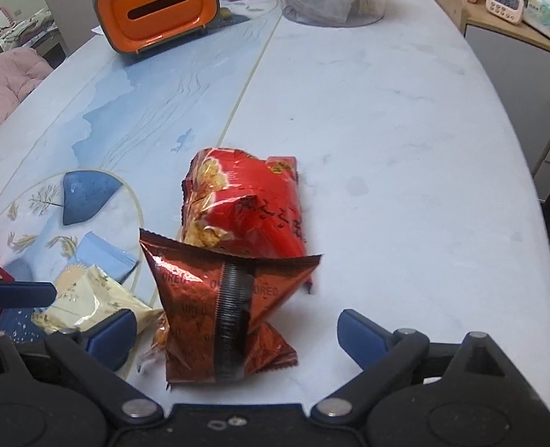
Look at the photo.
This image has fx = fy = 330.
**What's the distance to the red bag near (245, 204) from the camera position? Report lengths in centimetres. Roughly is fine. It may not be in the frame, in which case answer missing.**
19

